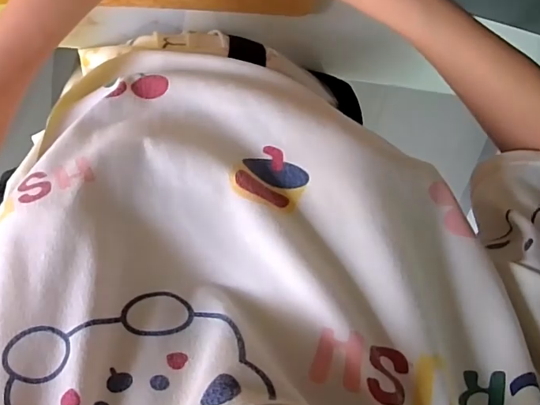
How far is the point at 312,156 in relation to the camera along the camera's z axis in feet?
0.88

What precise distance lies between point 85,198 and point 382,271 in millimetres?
154

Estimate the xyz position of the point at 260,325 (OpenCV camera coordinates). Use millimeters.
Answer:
(-2, 57, 221)

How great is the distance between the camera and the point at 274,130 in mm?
284

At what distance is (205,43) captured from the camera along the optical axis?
1.293 ft

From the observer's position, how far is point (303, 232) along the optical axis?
0.799ft

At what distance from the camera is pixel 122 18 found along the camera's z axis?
45.3 centimetres

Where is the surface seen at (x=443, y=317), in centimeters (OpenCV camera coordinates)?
(8.3, 5.5, 21.4)

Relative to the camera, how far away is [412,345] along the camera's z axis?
204mm

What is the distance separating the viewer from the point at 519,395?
18.9 centimetres

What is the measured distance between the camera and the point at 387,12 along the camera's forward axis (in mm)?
332

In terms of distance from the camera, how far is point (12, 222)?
23.3 centimetres

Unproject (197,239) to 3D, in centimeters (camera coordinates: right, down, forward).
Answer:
(-3.7, 1.9, 24.8)

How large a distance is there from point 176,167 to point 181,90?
7.4cm
